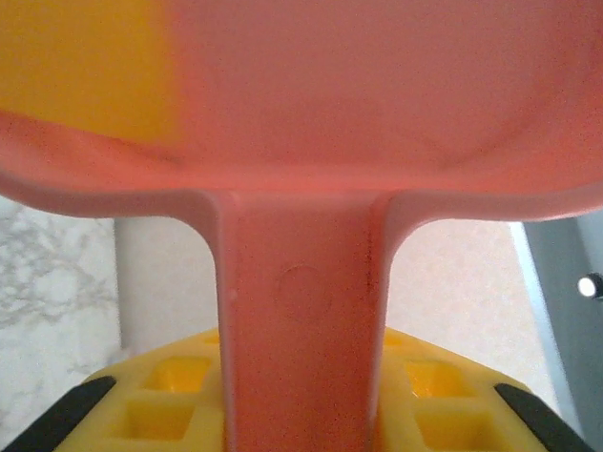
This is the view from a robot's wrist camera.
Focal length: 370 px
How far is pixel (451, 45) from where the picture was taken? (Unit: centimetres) 8.5 centimeters.
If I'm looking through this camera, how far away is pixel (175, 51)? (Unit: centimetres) 8.4 centimeters.
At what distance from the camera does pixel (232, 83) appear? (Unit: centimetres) 8.5 centimeters.
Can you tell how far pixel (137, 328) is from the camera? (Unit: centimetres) 81.9 centimeters.
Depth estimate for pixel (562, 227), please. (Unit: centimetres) 234.8 centimeters.
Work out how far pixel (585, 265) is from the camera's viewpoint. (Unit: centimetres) 227.1 centimeters.
